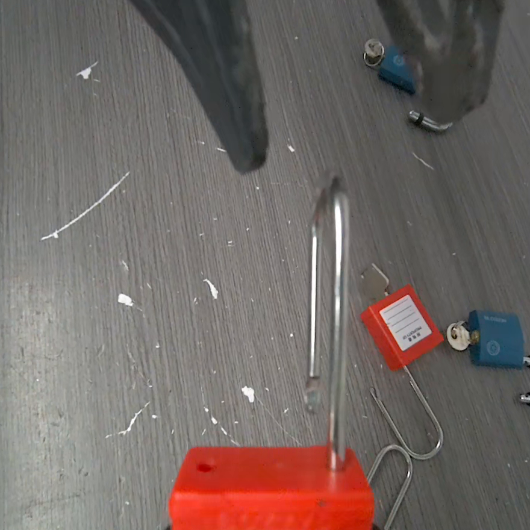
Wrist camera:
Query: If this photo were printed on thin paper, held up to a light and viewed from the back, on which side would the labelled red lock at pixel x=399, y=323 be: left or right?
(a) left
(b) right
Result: (a) left
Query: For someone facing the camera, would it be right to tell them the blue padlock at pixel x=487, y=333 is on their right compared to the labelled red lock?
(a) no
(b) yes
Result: (a) no
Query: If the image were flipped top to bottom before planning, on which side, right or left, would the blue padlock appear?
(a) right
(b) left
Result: (a) right
